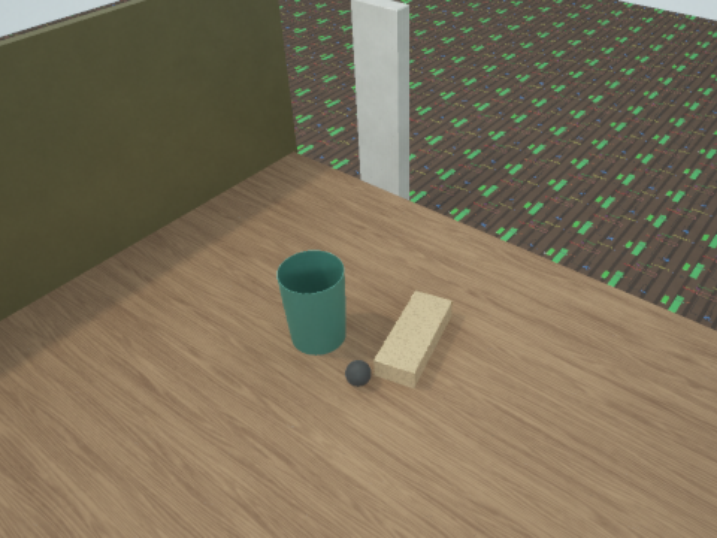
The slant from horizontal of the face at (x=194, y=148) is 90 deg.
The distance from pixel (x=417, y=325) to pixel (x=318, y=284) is 188 millimeters.
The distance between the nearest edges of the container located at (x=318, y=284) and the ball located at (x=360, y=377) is 60 millimeters.
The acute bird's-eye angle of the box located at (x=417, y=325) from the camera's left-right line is 64 deg.
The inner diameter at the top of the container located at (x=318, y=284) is 106 millimeters.
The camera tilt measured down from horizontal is 40 deg.
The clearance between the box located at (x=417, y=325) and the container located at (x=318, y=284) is 80 millimeters.
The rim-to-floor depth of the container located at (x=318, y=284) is 144 millimeters.
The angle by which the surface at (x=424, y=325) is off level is 0 deg.
